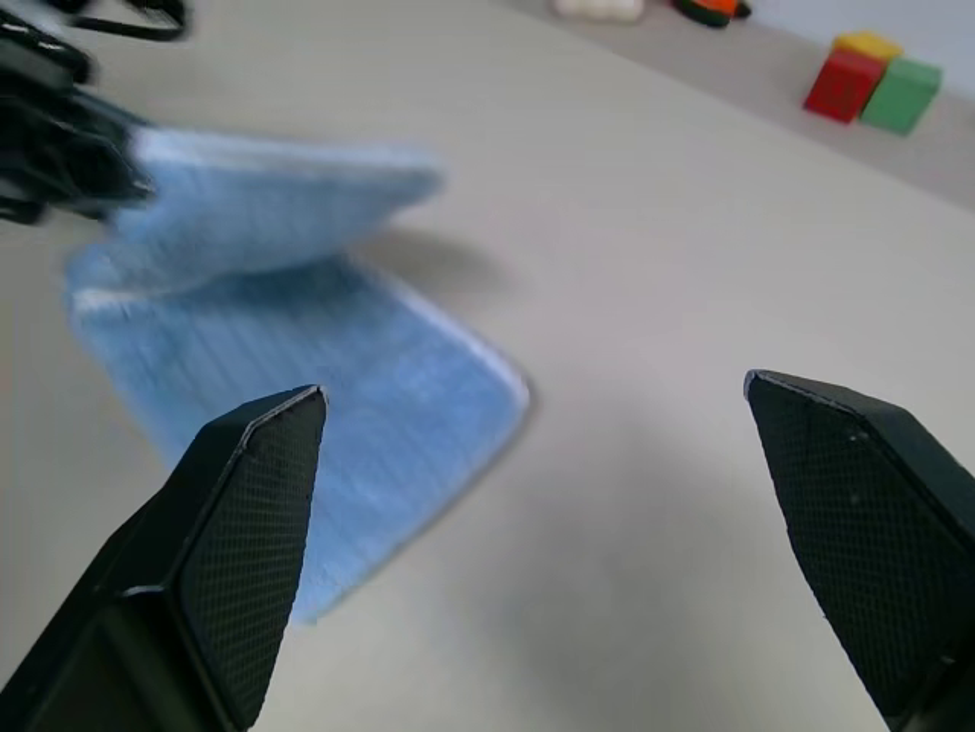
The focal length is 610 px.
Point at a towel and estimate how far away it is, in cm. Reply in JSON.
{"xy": [352, 397], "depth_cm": 24.9}
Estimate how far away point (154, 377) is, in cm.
25.2
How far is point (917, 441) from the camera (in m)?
0.070
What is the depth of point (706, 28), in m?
0.589
